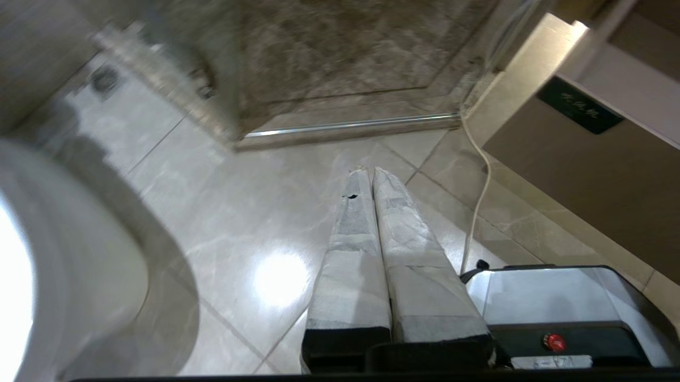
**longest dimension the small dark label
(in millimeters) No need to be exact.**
100 mm

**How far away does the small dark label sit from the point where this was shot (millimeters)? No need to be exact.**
458 mm

